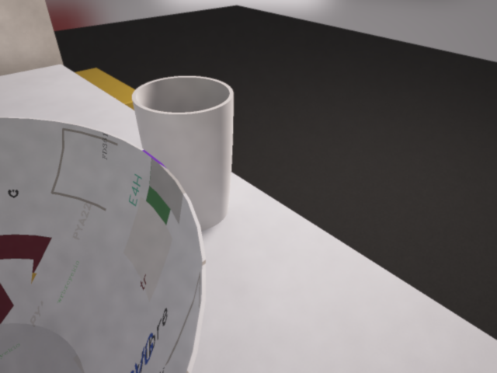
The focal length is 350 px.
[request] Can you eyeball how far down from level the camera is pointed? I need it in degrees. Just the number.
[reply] 36
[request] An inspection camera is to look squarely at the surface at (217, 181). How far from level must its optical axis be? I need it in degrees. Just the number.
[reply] 3
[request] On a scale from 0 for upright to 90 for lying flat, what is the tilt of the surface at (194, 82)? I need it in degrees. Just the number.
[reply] 1
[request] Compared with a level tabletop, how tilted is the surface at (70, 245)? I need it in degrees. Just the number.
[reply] 54
